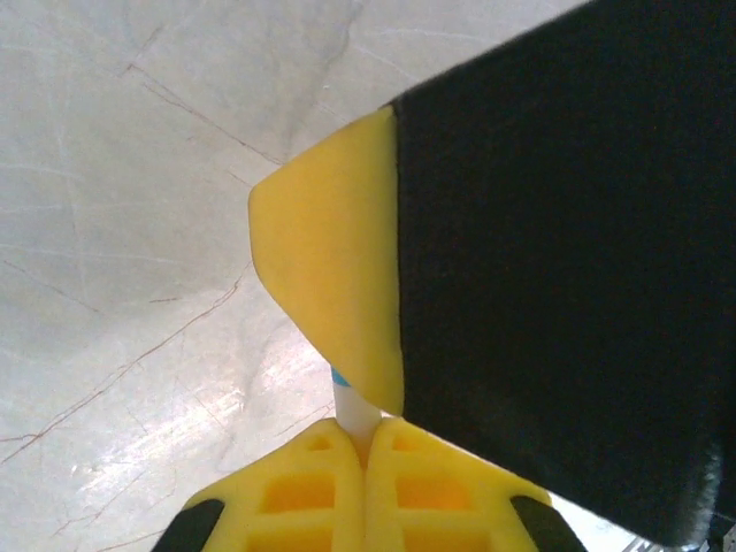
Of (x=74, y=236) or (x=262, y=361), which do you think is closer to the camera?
(x=74, y=236)

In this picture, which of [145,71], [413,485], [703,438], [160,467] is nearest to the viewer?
[703,438]

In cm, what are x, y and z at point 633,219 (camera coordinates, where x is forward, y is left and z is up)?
(3.6, -2.2, 0.5)

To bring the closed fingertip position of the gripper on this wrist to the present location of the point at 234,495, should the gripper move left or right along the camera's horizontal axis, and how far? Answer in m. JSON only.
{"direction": "left", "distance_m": 0.019}

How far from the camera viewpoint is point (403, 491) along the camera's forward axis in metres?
0.066

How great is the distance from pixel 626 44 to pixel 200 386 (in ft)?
0.409

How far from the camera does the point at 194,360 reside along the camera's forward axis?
12.5 centimetres

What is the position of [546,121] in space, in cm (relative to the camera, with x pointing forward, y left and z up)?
(3.7, -1.5, 1.3)

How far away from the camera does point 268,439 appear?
14.2 centimetres

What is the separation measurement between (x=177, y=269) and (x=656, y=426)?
0.355 ft

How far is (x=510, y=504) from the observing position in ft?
0.197

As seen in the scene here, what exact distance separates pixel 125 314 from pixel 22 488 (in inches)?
1.99

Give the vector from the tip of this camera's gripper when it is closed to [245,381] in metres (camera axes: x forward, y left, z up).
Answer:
(0.041, 0.035, 0.004)

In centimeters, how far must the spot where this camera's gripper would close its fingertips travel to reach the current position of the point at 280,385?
5.3

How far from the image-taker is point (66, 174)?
101 millimetres

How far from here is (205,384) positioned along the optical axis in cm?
12.8

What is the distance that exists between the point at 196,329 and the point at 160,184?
0.129ft

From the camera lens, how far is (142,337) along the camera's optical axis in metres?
0.117

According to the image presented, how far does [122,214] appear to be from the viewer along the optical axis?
0.108m

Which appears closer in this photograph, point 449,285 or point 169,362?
point 449,285

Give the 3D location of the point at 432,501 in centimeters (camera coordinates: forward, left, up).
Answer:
(7.1, -1.1, -3.6)

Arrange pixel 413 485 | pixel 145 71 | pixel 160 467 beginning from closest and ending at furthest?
pixel 413 485, pixel 145 71, pixel 160 467

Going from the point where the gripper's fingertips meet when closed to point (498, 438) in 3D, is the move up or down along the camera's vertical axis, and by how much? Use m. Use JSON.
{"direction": "up", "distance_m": 0.018}

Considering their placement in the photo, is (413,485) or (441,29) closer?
(413,485)

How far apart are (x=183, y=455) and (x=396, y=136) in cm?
12.2

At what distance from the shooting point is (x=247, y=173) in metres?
0.119
